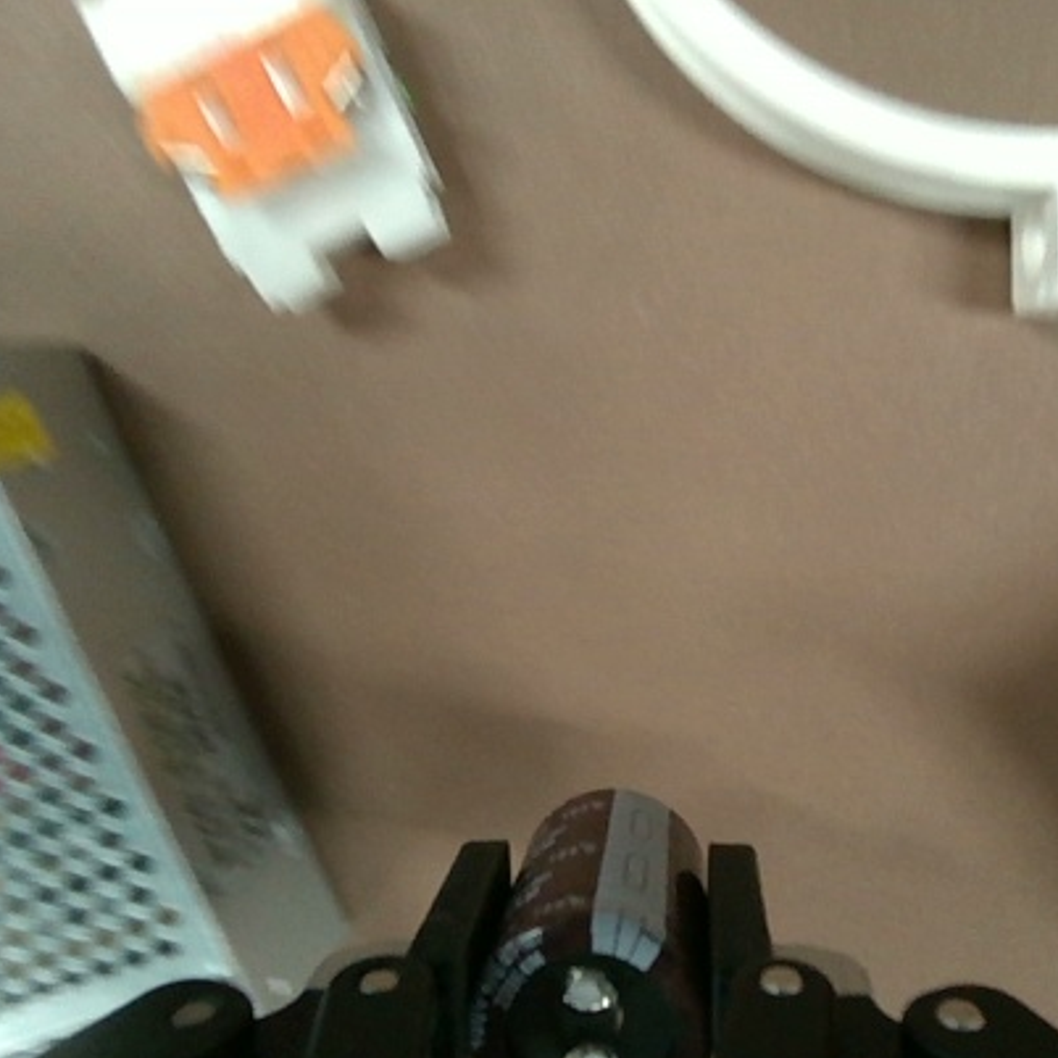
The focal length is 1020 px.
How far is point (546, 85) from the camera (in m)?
0.176
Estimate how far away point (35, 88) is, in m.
0.179
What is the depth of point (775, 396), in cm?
18.6
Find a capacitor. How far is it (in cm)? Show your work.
Location: (593, 990)
Endpoints: (490, 963), (706, 963)
Apparent span = 706 − 490 = 216 px
Actual span ≈ 2.7 cm
Distance = focal length × actual span / apparent span = 1020 × 2.7 / 216 = 12.8 cm
